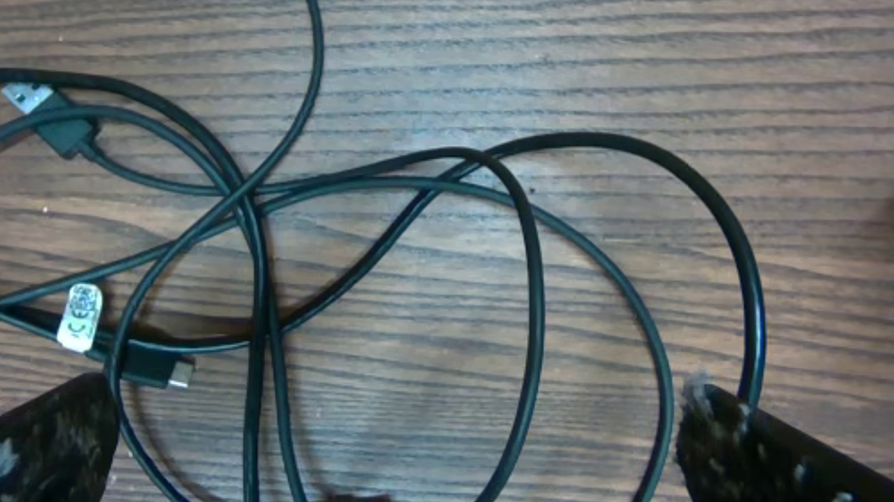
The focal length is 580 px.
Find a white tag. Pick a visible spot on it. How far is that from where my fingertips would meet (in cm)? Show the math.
Where the fingertips would meet: at (398, 410), depth ~ 9.5 cm
White tag: at (86, 299), depth ~ 18.5 cm
Forward = object depth - fingertip depth = 18.5 - 9.5 = 9.0 cm
Right of the fingertips ~ -10.1 cm
Down from the fingertips ~ -0.4 cm
Total distance = sqrt(forward**2 + right**2 + down**2) = sqrt(9.0**2 + (-10.1)**2 + (-0.4)**2) = 13.5 cm
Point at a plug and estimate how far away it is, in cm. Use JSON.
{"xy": [34, 97], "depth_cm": 19.2}
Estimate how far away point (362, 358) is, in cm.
20.3
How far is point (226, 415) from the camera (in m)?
0.199
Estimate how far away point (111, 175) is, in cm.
19.8
